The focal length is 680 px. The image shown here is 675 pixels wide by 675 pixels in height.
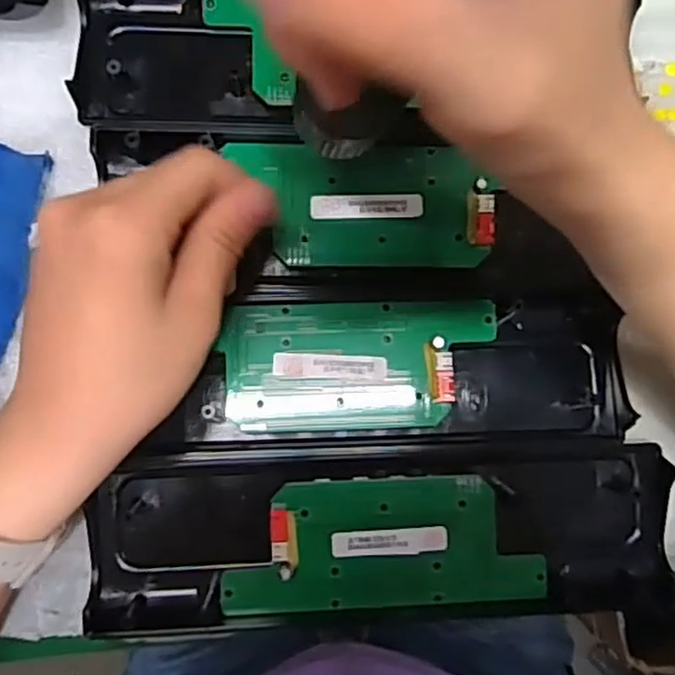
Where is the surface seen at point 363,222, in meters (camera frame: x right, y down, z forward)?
(0.012, -0.050, 0.300)

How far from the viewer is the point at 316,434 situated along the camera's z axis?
0.29m

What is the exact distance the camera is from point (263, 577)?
0.938ft

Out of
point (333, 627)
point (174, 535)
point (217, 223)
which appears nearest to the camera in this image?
point (217, 223)

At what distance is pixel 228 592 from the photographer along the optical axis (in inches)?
11.24

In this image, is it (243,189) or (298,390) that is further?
(298,390)

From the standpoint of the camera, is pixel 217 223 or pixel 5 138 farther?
pixel 5 138

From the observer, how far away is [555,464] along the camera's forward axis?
305 mm

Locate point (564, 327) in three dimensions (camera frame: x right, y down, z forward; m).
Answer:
(0.103, -0.004, 0.306)

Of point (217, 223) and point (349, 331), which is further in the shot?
point (349, 331)

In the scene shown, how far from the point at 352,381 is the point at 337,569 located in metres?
0.08

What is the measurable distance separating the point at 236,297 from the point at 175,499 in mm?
91

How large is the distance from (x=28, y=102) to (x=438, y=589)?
0.28 metres

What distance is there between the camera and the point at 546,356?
30.6 centimetres

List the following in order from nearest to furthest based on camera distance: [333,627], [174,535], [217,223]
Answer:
1. [217,223]
2. [174,535]
3. [333,627]

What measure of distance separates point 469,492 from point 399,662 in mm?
195

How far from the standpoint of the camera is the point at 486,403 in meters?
0.30

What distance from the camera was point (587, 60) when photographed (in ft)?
0.48

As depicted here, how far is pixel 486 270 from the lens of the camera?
1.000 feet

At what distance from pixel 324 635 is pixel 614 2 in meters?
0.42

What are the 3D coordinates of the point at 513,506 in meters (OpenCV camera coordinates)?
(0.080, 0.077, 0.304)

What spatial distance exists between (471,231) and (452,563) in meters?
0.14

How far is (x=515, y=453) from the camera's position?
30.5cm
